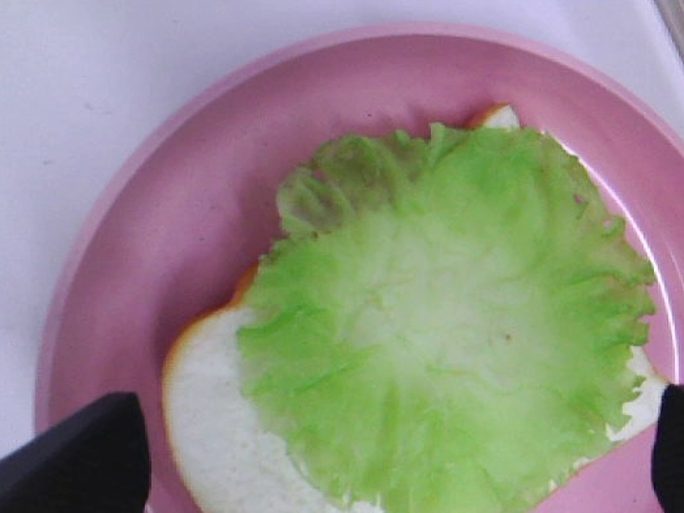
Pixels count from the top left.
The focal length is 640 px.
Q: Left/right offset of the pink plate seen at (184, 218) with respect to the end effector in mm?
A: left: 59
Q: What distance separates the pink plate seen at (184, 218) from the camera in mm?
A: 179
